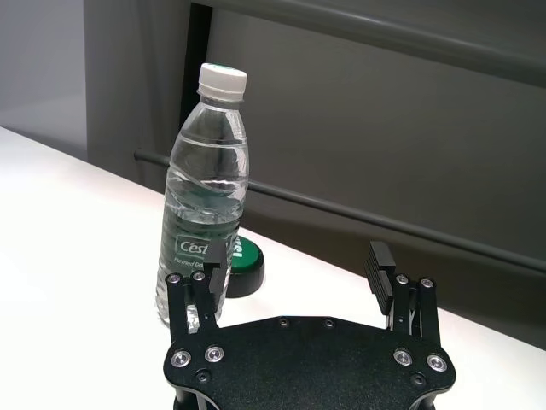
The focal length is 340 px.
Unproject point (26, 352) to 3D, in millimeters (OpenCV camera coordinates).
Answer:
(-190, 109, 254)

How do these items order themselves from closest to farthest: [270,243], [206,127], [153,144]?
[206,127] < [270,243] < [153,144]

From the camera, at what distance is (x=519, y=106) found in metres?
0.734

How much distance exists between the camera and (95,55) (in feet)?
1.784

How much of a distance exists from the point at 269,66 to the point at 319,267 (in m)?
0.566

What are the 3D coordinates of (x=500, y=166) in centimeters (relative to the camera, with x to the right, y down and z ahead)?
(53.5, -9.9, 79.0)

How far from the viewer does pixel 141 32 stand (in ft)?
2.131

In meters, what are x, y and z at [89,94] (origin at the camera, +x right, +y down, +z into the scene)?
(-0.310, -0.190, 0.555)

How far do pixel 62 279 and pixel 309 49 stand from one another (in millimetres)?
695

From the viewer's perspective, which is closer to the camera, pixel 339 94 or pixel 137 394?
pixel 137 394

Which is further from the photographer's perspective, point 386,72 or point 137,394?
point 386,72

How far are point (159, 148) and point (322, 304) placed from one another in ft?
2.124

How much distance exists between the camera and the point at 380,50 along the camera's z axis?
750 mm

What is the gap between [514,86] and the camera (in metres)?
0.723

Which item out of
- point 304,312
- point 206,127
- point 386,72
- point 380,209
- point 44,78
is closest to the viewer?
point 206,127

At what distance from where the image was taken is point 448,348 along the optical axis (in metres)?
0.365

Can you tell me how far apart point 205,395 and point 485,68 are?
64.9 cm

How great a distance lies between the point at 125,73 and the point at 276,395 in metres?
0.691

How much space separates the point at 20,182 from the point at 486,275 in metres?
1.063

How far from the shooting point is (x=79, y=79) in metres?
0.541

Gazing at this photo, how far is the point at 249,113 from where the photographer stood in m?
0.873

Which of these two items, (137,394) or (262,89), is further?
(262,89)

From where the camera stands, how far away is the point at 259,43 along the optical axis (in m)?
0.801
